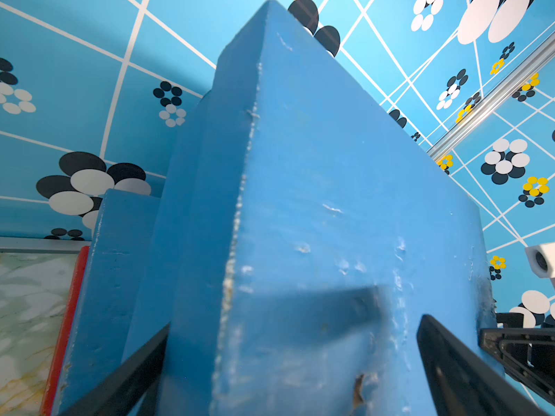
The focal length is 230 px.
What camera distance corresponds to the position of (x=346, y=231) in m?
0.105

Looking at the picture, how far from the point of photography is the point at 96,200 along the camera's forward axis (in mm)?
449

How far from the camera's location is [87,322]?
217 mm

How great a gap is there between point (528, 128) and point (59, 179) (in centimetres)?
98.7

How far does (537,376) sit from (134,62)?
20.41 inches

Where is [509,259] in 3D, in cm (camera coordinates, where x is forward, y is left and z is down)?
(53.0, -57.3, 11.9)

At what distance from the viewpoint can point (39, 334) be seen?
15.08 inches

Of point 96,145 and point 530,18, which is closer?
point 96,145

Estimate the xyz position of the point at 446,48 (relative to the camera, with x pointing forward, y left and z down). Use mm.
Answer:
(428, -342, -302)

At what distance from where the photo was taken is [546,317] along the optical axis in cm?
47.1

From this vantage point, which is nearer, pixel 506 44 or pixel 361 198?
pixel 361 198

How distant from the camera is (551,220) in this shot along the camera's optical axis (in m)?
0.476

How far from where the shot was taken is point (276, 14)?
88mm

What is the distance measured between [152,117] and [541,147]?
83.5 cm

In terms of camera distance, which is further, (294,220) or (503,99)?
(503,99)

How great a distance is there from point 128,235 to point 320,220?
264 mm

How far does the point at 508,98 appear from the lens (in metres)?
0.552

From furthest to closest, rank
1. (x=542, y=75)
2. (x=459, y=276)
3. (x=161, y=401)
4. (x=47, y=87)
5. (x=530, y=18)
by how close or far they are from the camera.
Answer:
1. (x=542, y=75)
2. (x=530, y=18)
3. (x=47, y=87)
4. (x=459, y=276)
5. (x=161, y=401)

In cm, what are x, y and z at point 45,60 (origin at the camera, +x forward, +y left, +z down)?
(29.2, 26.7, -16.0)

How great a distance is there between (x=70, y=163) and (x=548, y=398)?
0.609 meters

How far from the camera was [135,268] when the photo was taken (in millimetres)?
265

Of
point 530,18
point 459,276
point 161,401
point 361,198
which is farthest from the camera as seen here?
point 530,18

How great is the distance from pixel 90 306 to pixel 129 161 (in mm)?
258
